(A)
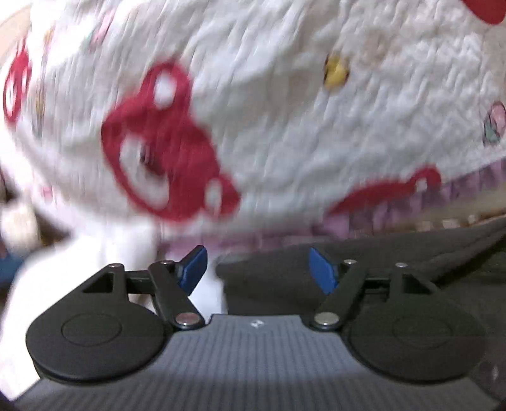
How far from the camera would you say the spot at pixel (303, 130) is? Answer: I'd say 27.5 centimeters.
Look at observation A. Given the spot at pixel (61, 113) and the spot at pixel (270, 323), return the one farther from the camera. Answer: The spot at pixel (61, 113), I'd say.
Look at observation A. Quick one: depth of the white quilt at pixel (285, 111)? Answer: 26.6 centimeters or so.
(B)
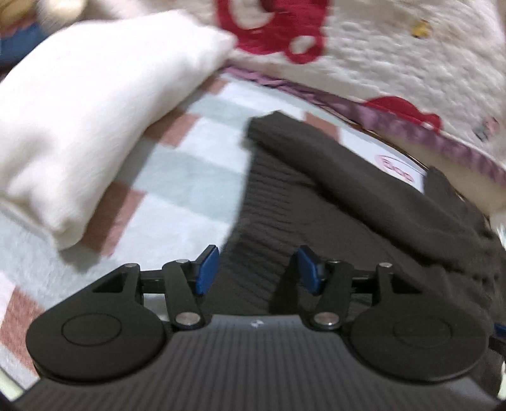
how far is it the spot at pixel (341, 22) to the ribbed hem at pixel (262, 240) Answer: The distance is about 37.3 centimeters.
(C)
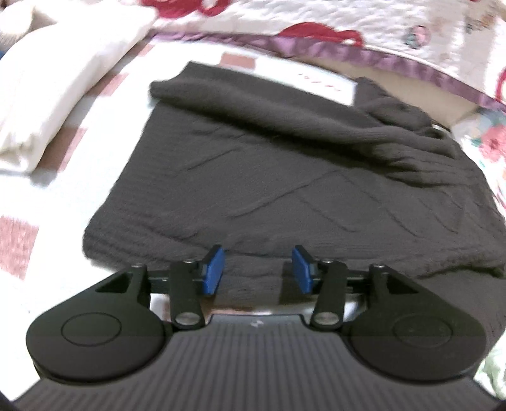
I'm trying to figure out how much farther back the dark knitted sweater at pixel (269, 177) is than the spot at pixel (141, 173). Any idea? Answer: 2.9 centimeters, approximately.
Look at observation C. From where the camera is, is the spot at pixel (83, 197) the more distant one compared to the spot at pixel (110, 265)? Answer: yes
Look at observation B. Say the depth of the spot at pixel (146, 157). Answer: Maybe 22.0 centimeters.
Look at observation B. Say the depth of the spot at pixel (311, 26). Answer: The spot at pixel (311, 26) sits about 31.5 centimeters away.
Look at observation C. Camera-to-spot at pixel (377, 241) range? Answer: 21.0 centimeters.
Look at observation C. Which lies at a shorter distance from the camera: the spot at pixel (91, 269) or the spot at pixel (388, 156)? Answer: The closer one is the spot at pixel (91, 269).
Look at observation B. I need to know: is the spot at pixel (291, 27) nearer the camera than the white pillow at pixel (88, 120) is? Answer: no
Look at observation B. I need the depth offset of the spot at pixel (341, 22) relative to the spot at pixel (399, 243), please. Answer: Roughly 5.9 centimeters farther from the camera.
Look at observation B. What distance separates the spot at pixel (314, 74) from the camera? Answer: Approximately 37.8 centimeters.
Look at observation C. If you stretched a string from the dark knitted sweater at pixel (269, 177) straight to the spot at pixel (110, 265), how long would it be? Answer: Around 15.7 centimeters, point to point.
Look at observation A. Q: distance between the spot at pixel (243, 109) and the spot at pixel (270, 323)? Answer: Best guess: 25.3 centimeters.
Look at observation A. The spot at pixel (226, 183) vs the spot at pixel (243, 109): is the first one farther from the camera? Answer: yes
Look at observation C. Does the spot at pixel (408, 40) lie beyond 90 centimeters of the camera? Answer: no
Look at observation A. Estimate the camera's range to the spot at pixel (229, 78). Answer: 25.0 centimeters or so.
